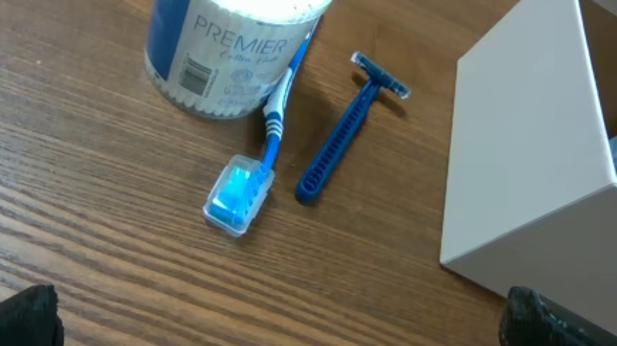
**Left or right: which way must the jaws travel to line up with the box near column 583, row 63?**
right

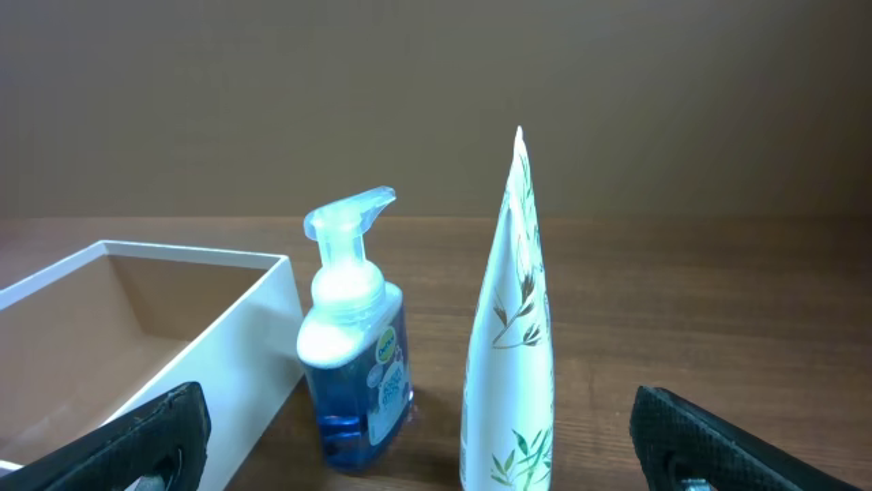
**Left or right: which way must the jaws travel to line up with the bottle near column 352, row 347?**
left

